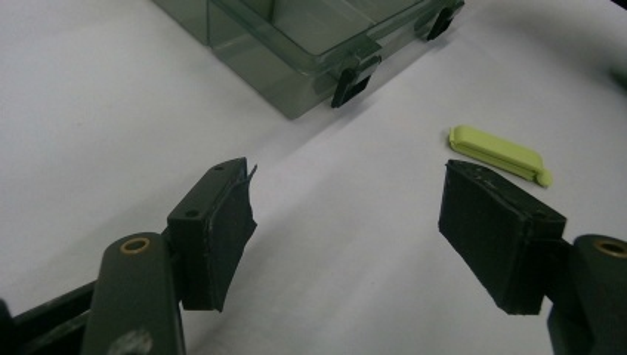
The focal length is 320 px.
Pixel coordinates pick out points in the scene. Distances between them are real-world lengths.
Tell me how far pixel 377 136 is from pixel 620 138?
20.7 cm

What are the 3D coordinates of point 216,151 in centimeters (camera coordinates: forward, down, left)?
(14.4, -1.2, 4.4)

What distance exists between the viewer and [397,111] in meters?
0.19

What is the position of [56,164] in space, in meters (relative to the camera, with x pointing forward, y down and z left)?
(0.123, -0.005, 0.099)

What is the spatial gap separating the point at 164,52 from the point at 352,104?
10.4 centimetres

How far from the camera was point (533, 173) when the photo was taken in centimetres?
18.5

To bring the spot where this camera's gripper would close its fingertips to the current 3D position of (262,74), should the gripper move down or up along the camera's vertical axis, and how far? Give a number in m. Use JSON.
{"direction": "up", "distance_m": 0.052}

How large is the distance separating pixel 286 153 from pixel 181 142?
0.05 metres

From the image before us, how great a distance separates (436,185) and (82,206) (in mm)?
159

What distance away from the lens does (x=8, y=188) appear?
0.375 feet

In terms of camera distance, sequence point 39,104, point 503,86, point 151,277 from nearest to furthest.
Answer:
point 151,277, point 39,104, point 503,86

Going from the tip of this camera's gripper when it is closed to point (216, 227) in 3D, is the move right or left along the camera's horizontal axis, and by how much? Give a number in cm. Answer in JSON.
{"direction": "left", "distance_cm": 3.1}

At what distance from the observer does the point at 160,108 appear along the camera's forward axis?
14.8 cm

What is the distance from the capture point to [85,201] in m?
0.12

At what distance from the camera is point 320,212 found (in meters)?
0.14

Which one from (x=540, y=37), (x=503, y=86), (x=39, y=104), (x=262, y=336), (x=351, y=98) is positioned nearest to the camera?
(x=262, y=336)

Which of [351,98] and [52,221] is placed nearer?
[52,221]

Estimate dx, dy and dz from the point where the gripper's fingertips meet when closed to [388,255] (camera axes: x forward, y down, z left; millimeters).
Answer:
(29, 32, -23)

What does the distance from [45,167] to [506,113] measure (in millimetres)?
257

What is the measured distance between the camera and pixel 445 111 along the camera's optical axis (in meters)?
0.20

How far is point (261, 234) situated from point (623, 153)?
0.27 m

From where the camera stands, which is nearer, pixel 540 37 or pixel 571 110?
pixel 571 110

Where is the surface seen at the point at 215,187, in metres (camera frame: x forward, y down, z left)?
(0.080, 0.002, 0.025)

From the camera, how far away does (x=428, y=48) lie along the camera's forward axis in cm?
23.6

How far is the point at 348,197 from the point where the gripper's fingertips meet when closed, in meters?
0.04

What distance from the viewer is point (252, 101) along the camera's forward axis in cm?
16.5

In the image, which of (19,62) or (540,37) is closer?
(19,62)
